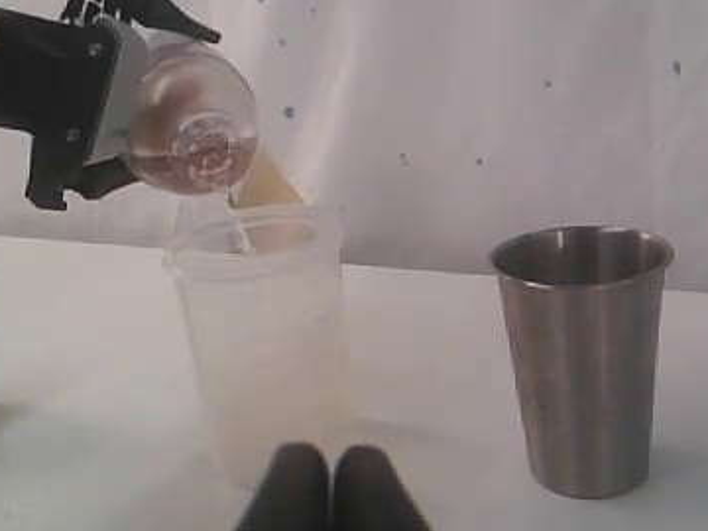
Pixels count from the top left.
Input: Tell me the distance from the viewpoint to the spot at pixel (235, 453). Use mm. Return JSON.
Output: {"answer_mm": 552}
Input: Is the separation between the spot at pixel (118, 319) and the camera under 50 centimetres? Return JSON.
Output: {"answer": false}
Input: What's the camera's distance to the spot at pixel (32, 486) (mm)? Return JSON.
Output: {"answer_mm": 592}
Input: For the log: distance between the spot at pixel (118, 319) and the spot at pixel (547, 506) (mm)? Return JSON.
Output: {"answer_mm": 490}
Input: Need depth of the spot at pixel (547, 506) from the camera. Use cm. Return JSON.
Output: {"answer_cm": 50.4}
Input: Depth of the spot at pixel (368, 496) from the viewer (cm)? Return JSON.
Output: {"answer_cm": 10.2}
